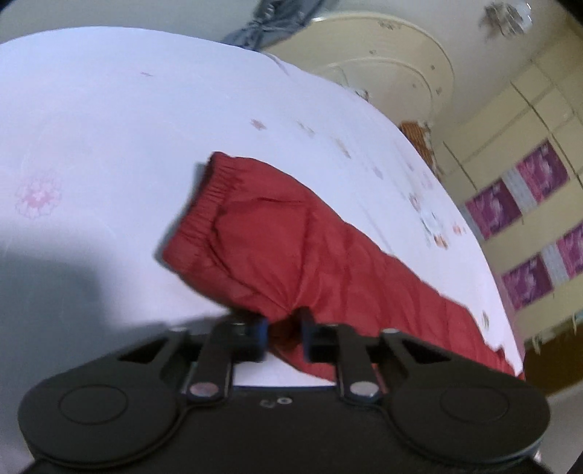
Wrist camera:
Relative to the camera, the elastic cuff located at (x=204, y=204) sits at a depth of 13.0 cm.
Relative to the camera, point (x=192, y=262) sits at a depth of 11.9 cm.
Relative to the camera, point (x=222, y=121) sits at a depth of 20.9 cm.
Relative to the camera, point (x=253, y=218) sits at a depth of 13.8 cm.
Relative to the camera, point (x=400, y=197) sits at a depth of 35.5 cm.
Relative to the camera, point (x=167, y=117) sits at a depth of 17.4 cm.
